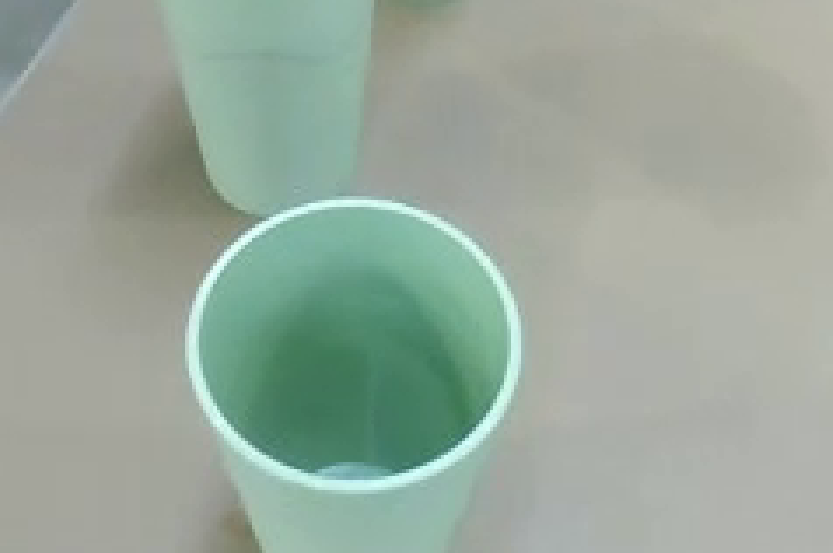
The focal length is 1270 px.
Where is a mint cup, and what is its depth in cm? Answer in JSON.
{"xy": [358, 344], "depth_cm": 40.7}
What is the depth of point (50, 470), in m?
0.492
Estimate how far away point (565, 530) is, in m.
0.479
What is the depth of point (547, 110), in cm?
56.2
